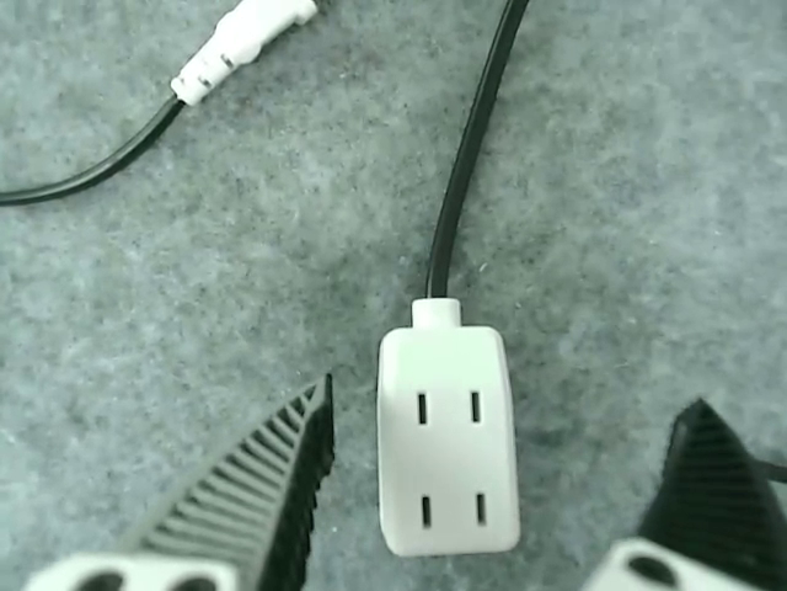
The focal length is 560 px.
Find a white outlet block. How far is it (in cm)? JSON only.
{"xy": [445, 443], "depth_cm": 11.0}
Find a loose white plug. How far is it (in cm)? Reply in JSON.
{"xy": [239, 37], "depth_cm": 11.5}
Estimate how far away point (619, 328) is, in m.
0.133
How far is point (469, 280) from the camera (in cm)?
13.0
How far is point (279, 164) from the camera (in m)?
0.125
